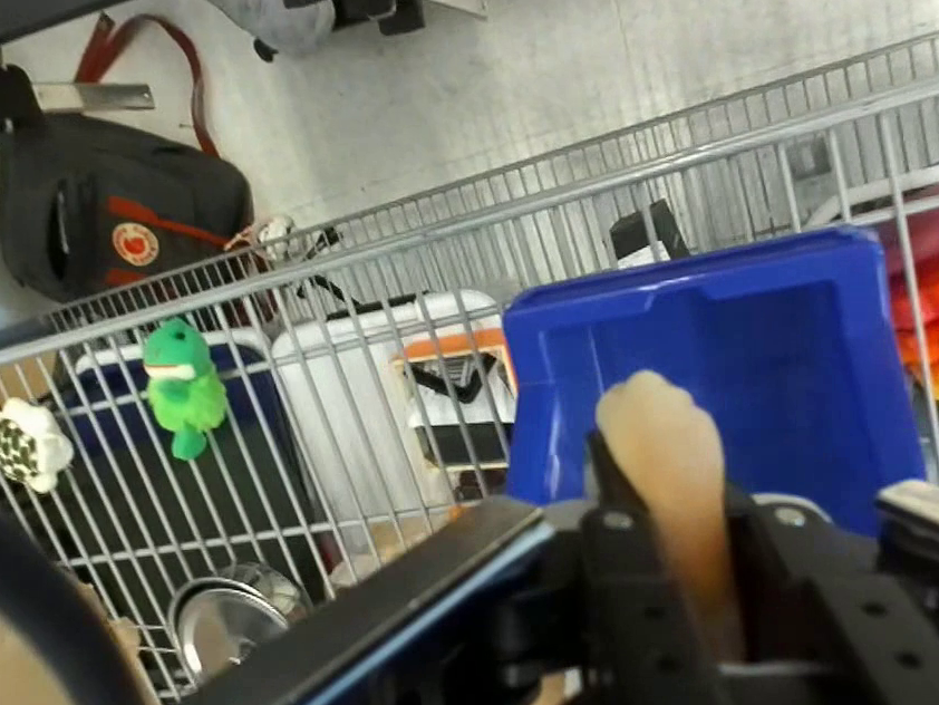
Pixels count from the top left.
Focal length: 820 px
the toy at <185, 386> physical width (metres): 0.04
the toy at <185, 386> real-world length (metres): 0.07
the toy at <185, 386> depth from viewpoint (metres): 0.45
